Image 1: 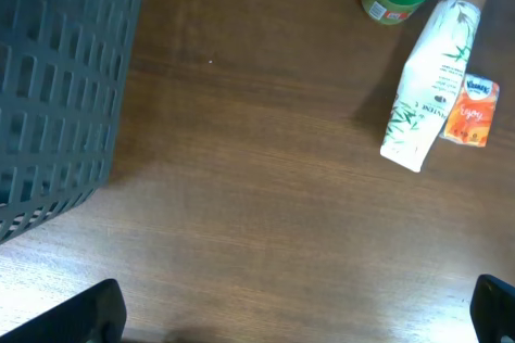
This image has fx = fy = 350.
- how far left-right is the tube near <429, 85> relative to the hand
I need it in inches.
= 5.6 right
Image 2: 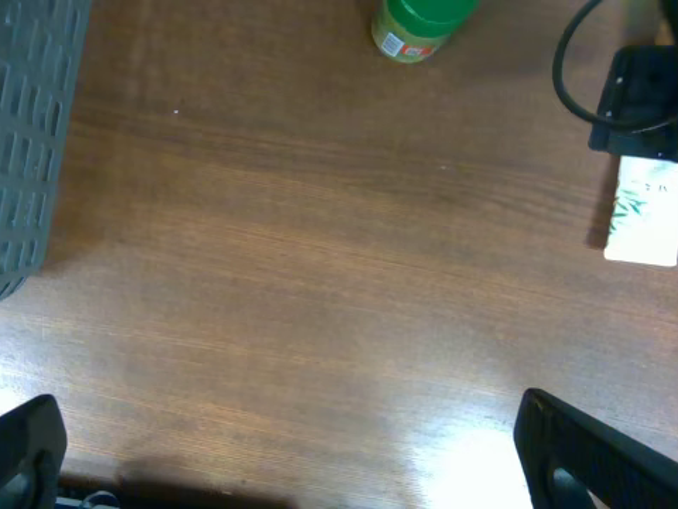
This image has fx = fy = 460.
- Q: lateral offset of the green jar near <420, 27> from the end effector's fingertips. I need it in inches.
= 3.7 right
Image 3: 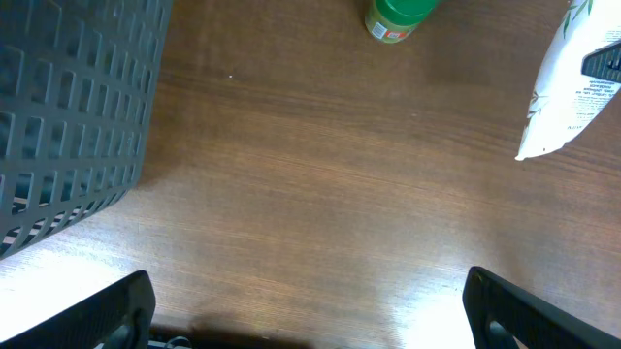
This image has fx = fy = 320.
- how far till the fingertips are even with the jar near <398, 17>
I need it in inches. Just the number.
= 12.5
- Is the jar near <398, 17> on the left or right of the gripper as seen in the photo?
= right
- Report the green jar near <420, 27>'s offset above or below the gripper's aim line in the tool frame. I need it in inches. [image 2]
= 3.0 up
